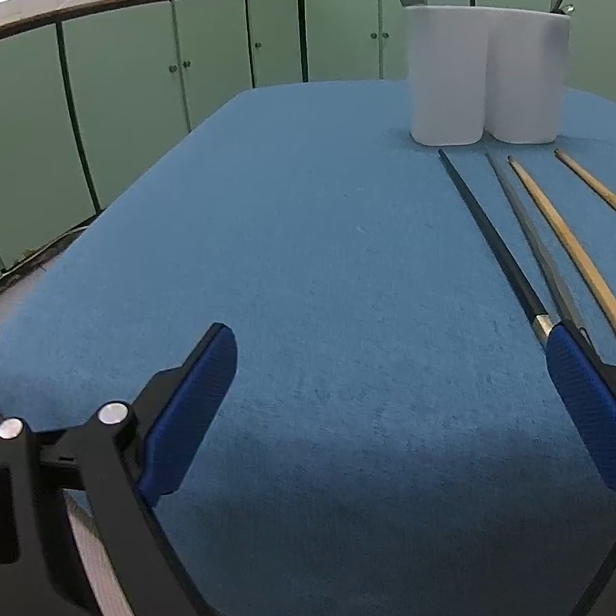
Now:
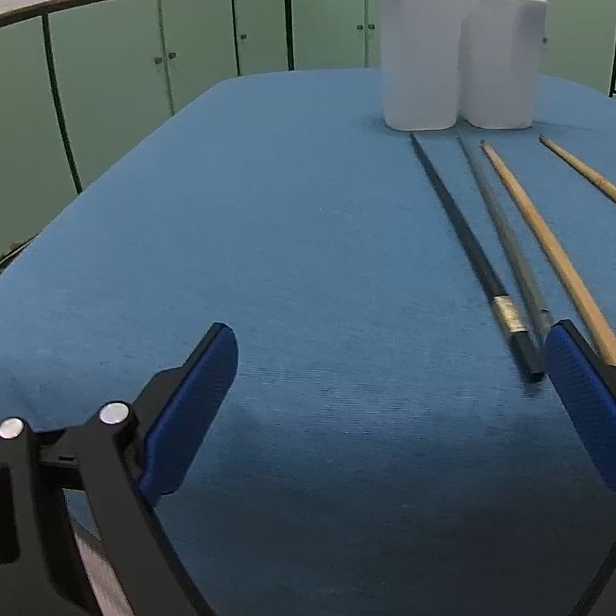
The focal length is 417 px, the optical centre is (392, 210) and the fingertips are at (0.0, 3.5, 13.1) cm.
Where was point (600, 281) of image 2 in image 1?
out of view
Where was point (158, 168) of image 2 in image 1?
[185, 185]
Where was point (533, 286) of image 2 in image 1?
[570, 305]
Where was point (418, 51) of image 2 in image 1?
[447, 68]
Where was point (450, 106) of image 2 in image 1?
[477, 121]
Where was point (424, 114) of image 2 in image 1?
[451, 130]
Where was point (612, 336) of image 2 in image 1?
out of view
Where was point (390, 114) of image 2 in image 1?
[418, 129]
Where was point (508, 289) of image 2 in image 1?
[547, 307]
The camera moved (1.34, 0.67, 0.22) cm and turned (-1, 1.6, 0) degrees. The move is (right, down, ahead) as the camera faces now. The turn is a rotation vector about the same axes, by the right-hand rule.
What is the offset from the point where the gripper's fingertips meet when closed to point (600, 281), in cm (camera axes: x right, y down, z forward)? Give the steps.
Same point in image 1: out of view, so can't triangulate
Depth by eye ≈ 17.8 cm
Right of the camera ≈ 9.9 cm
Down from the camera ≈ 3.3 cm
From the fingertips = (right, down, depth) - fingertips = (9.9, 3.3, 17.8) - (0.0, 3.5, 13.1) = (9.9, -0.2, 4.7) cm
Between the fingers? no
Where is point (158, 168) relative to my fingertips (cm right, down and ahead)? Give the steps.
Same point in image 1: (185, 185)
Lens distortion: too large to triangulate
Depth by eye ≈ 29.2 cm
Right of the camera ≈ -18.6 cm
Down from the camera ≈ -3.3 cm
From the fingertips = (right, down, depth) - fingertips = (-18.6, -3.3, 29.2) - (0.0, 3.5, 13.1) = (-18.6, -6.8, 16.1) cm
Between the fingers? no
